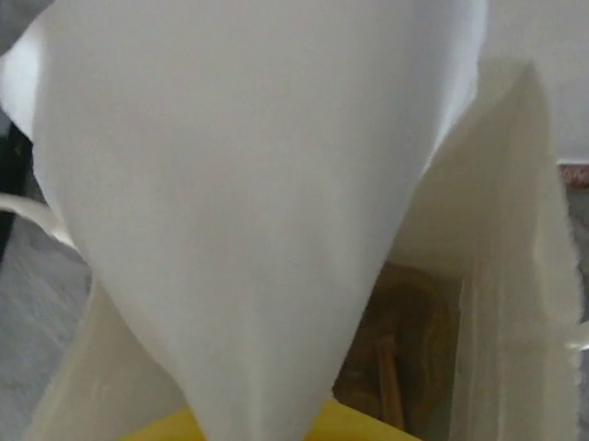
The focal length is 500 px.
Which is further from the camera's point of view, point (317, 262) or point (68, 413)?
point (68, 413)

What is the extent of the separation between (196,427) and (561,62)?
0.406 meters

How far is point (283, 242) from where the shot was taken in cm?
6.5

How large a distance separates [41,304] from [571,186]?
18.23 inches

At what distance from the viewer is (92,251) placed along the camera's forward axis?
7.7 centimetres

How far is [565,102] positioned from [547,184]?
281 mm

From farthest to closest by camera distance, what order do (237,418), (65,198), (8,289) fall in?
(8,289) → (65,198) → (237,418)

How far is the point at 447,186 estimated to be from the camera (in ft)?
0.691

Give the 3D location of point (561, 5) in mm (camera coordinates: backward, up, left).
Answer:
(-410, 170, -210)

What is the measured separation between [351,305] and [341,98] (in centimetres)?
2.9

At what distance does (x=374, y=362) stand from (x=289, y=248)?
12.64 inches

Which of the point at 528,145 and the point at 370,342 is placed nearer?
the point at 528,145

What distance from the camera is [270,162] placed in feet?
0.226

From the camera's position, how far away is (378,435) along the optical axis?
72 mm

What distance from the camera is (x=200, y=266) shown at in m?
0.067

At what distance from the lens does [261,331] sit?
2.46 inches

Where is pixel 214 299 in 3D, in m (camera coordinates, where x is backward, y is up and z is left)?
(-0.065, -0.010, 0.011)

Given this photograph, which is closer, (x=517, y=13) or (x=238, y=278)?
(x=238, y=278)

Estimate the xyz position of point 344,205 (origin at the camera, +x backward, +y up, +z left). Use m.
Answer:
(-0.068, 0.002, -0.007)

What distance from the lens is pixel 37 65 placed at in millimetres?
93

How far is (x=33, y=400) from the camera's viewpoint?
16.72 inches

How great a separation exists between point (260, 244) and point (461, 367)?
300 millimetres

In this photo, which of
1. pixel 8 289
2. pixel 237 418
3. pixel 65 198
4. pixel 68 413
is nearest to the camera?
pixel 237 418
